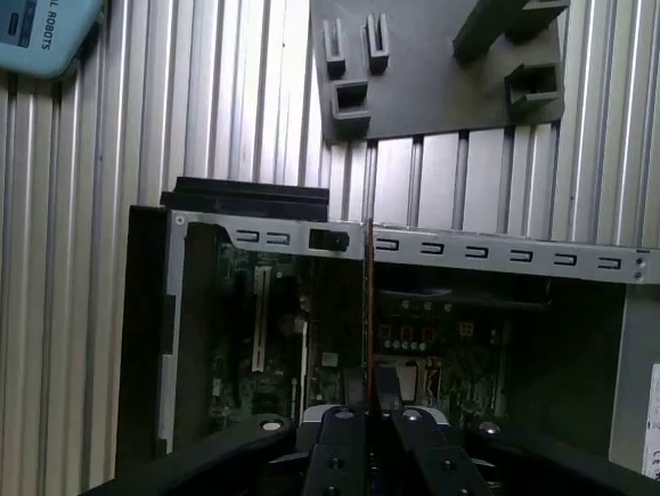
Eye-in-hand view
Find the depth of the point at (x=104, y=248). Tell me briefly.

I'd estimate 39.4 cm.

What depth would a depth sensor at the camera report for the point at (x=447, y=374)? Tell me briefly.

Roughly 38.4 cm.

Where along the depth axis is the point at (x=414, y=165), counting from the camera? Tell me briefly.

Around 39.0 cm.

What distance separates the point at (x=129, y=102) from the camera? Tell me briefly.

I'd estimate 38.6 cm.

Can you estimate how far the point at (x=414, y=165) is from the point at (x=104, y=248)? Tell me briefly.

Estimated: 28.0 cm.

Where along the depth axis is the point at (x=275, y=156), counting from the camera? Tell me briefly.

Roughly 38.8 cm from the viewpoint.

